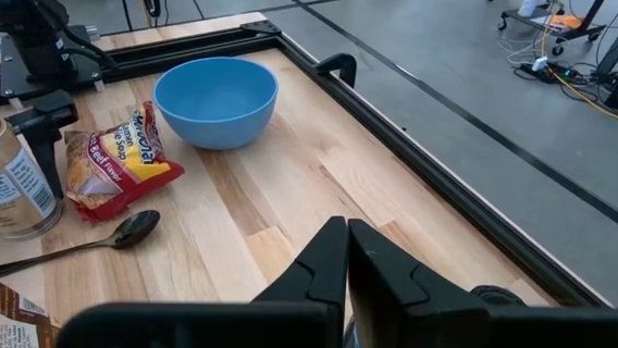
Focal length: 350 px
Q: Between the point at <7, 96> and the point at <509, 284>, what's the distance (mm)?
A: 665 mm
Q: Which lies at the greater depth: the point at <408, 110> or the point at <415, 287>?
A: The point at <408, 110>
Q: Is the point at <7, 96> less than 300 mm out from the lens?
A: No
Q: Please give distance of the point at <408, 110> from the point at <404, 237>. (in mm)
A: 1919 mm
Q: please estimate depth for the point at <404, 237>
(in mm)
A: 377 mm
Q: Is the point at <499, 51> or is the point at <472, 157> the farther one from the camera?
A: The point at <499, 51>
